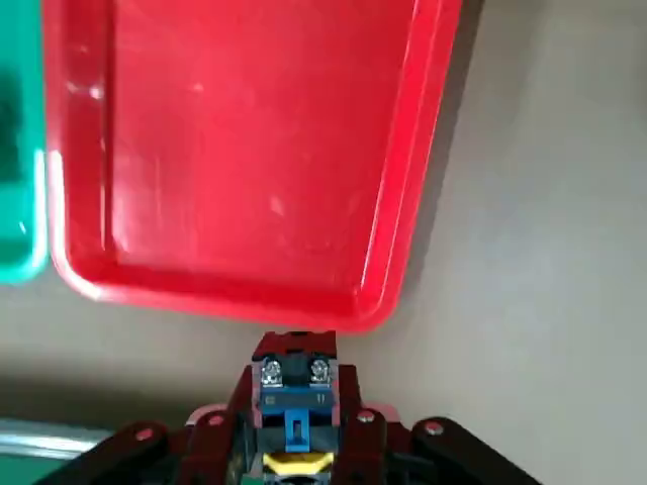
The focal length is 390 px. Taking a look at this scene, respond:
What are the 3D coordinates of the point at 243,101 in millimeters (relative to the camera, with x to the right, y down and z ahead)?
(-61, -106, 290)

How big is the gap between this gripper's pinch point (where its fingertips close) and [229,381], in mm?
222

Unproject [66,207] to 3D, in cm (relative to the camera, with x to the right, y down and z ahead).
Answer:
(-18.8, -2.7, 28.2)

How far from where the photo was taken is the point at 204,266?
0.321m

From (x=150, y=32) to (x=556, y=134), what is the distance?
312 mm

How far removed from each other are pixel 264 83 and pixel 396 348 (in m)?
0.243

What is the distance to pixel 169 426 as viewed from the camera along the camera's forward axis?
363mm

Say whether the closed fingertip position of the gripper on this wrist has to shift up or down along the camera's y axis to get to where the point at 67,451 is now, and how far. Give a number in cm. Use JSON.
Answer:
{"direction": "down", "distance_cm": 10.2}

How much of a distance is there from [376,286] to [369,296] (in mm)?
11

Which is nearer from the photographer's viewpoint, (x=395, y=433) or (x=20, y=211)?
(x=395, y=433)

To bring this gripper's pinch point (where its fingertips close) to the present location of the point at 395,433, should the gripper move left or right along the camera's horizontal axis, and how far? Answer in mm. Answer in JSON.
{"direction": "right", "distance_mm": 28}

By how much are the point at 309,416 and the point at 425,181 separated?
0.224 m

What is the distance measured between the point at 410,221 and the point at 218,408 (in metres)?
0.205

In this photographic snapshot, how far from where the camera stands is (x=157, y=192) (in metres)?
0.306

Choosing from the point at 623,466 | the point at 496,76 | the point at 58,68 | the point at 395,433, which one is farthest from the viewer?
the point at 623,466

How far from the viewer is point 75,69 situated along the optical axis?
0.264 meters

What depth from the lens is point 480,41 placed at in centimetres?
28.4

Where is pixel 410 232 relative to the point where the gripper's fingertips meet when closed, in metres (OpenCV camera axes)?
(0.072, -0.063, 0.132)

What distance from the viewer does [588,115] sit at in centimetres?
29.7

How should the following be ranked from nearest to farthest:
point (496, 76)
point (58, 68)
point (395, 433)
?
1. point (395, 433)
2. point (58, 68)
3. point (496, 76)

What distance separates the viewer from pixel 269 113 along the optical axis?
0.292 meters

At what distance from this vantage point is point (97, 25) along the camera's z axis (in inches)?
10.60

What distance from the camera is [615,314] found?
0.338 meters

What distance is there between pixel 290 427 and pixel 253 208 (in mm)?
205

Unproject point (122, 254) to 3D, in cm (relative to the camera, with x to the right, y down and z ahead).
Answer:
(-16.5, 0.8, 31.9)

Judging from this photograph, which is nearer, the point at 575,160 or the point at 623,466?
the point at 575,160

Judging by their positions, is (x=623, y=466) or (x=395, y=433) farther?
(x=623, y=466)
